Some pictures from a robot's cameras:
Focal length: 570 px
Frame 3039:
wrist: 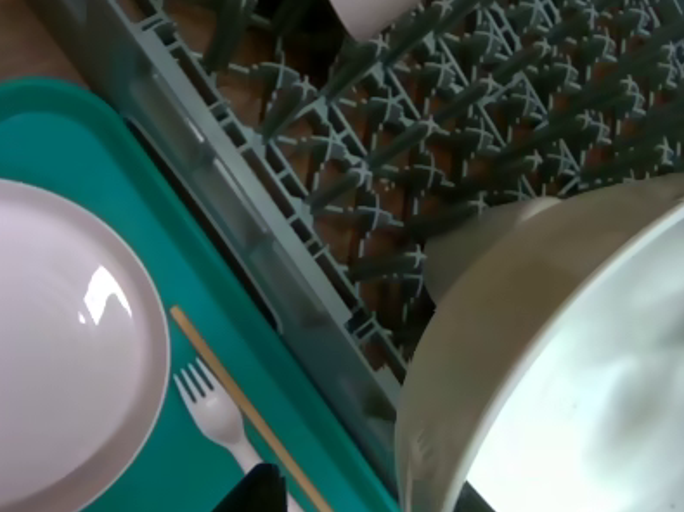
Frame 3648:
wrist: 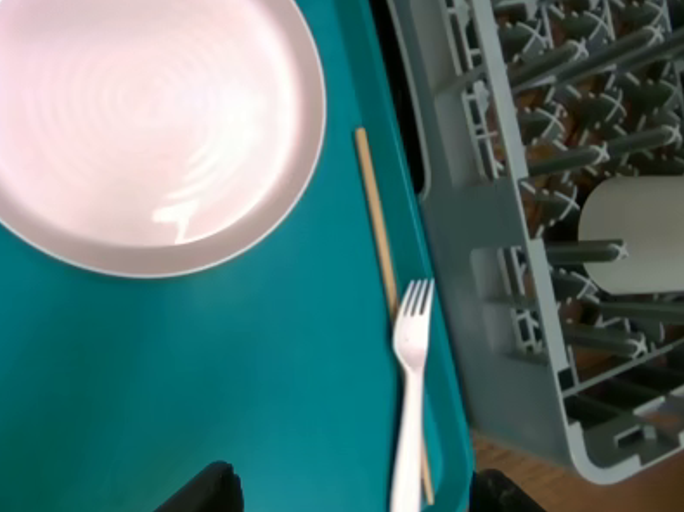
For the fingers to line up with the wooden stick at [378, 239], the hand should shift 13 mm to the right.
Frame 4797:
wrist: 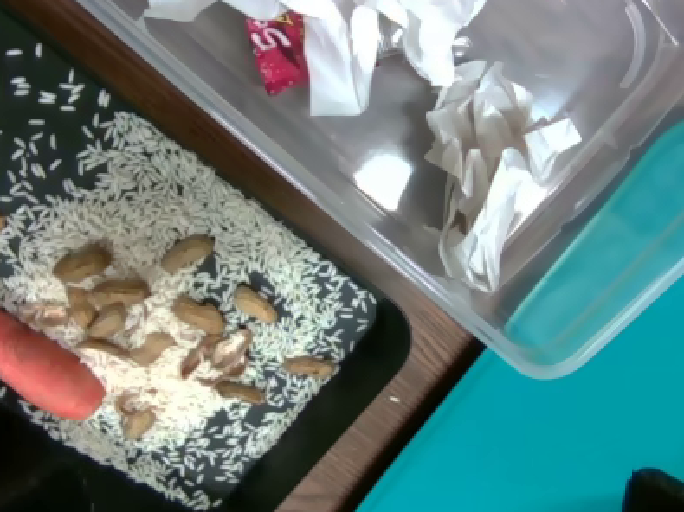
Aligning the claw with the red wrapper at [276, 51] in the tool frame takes 32 mm to the left and 59 mm up.
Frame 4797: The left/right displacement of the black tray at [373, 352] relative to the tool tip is 9 mm to the right.
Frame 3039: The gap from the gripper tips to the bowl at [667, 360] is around 88 mm.
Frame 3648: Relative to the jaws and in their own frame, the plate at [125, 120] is 119 mm to the left, 24 mm up and 229 mm forward.
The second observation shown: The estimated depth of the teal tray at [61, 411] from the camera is 291 mm.
